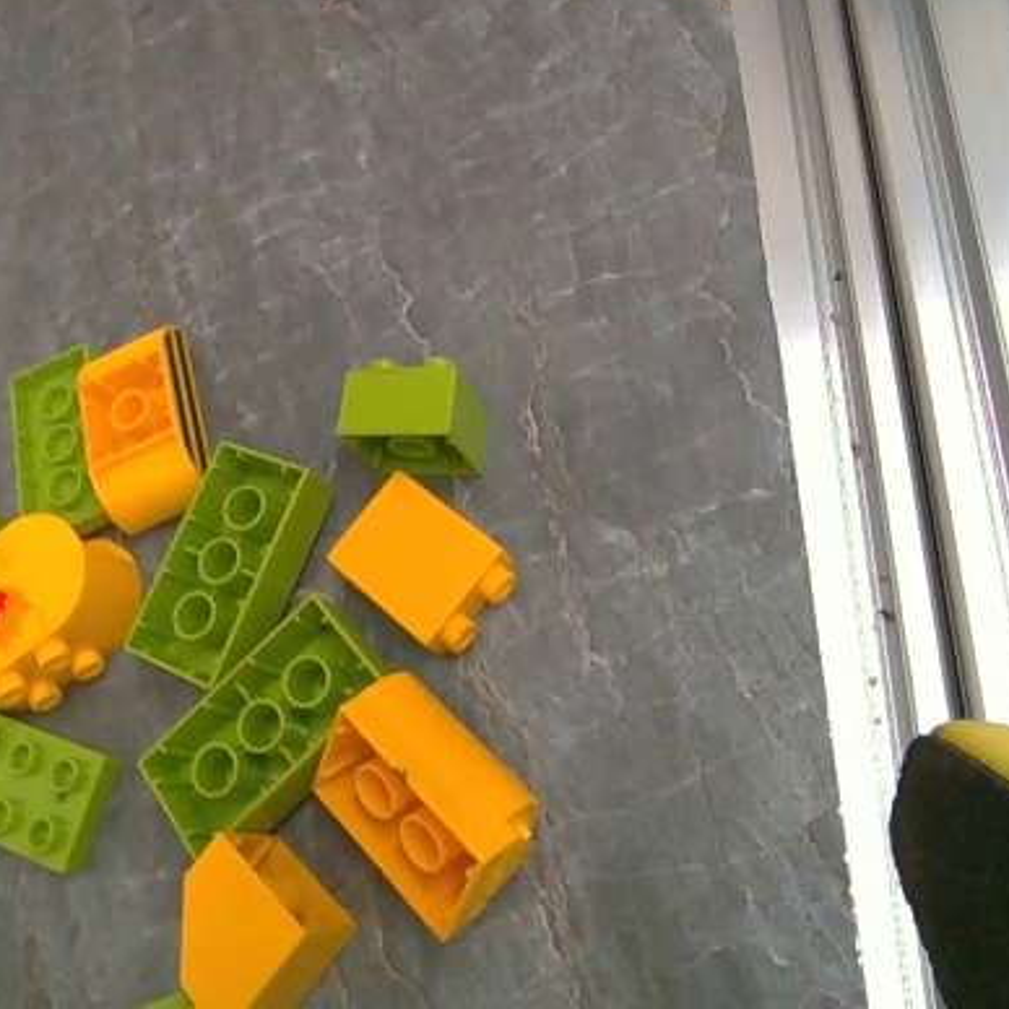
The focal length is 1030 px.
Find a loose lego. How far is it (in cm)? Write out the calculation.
Location: (235, 620)
Opposite edges: (177, 678), (285, 462)
Size in pixels = √((285 - 177)² + (678 - 462)²) = 241 px
True size ≈ 6.5 cm
Distance from the camera = focal length × true size / size in pixels = 1030 × 6.5 / 241 = 27.8 cm
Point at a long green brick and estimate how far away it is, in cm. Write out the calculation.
Location: (235, 555)
Opposite edges: (178, 677), (286, 461)
Size in pixels = √((286 - 178)² + (677 - 461)²) = 241 px
True size ≈ 6.5 cm
Distance from the camera = focal length × true size / size in pixels = 1030 × 6.5 / 241 = 27.8 cm
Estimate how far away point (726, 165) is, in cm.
30.0
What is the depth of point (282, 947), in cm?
22.3
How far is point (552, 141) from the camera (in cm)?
32.5
